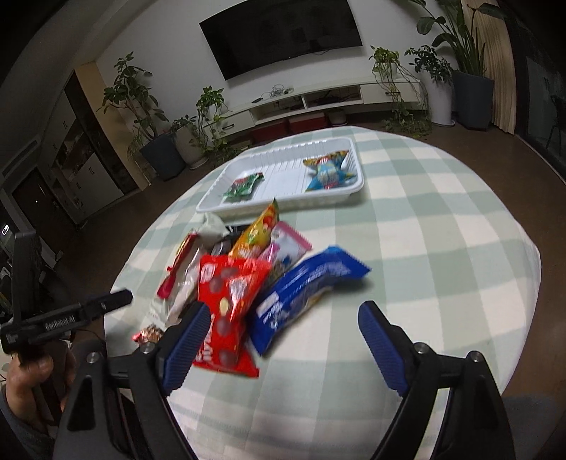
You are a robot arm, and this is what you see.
how far the low white shelf @ <318, 101> from the blue-yellow pack @ <328, 170>
Reply in plain English. Answer: About 183.6cm apart.
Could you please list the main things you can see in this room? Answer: Table, snack packets, tray, plants, television, shelf
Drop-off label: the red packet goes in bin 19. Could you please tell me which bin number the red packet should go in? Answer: The red packet should go in bin 19.
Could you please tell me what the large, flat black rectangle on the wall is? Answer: A television
Distance of the green pack @ <244, 186> from camera < 75cm? Answer yes or no. Answer: yes
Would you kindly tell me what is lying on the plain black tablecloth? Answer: The tablecloth is actually checked in pale green and white, and it has several snack packets and a tray on it.
For this image, determine the depth of the white tray @ <283, 166>. Reply in plain English. Answer: I'd say 43.2cm.
